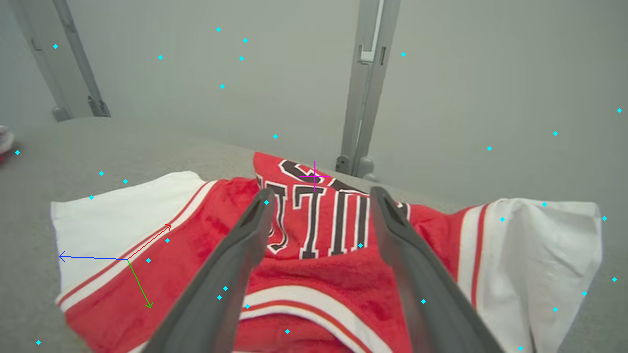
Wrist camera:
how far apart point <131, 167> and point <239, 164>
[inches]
5.0 inches
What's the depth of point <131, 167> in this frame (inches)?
11.2 inches
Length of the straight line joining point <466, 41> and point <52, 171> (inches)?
23.9 inches
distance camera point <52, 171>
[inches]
10.8 inches
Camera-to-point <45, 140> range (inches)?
13.1 inches
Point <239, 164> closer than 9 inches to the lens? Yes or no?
no
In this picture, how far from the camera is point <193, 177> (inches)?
10.7 inches
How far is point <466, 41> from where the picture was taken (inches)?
15.1 inches
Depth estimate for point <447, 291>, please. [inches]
2.5 inches
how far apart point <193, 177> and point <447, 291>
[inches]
10.7 inches
